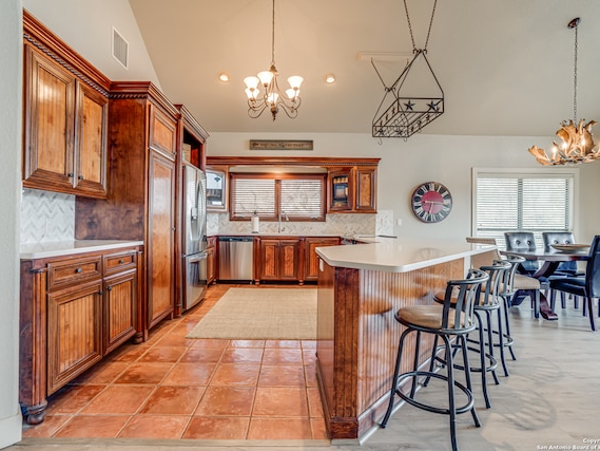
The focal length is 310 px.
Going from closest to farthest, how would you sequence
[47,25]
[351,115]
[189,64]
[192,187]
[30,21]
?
[30,21]
[47,25]
[192,187]
[189,64]
[351,115]

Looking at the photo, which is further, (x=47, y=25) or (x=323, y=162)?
(x=323, y=162)

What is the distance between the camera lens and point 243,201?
5.83 m

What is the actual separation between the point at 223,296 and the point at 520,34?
530 cm

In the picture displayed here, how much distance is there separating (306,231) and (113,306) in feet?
12.9

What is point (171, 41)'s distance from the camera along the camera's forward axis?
4022 mm

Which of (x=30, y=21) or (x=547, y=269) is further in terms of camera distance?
(x=547, y=269)

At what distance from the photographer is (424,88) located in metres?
4.83

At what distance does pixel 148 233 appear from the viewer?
2724 millimetres

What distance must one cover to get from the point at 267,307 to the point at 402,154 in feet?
12.6

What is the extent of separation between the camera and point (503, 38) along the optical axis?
407cm

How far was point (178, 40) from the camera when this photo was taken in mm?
4006

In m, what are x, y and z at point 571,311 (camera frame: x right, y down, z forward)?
(3.46, 1.09, 4.04)

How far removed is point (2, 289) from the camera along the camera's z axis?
1.50m

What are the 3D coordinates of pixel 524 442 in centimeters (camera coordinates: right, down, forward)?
(115, 111, 161)

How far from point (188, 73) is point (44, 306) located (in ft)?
12.8

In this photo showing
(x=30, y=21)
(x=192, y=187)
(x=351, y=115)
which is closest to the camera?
(x=30, y=21)

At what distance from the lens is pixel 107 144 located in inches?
103

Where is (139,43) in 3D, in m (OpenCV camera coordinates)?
(-2.11, -2.38, 3.95)

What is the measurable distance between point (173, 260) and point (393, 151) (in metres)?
4.40

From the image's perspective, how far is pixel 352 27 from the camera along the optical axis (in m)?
3.91

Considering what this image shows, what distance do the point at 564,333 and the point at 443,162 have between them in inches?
138
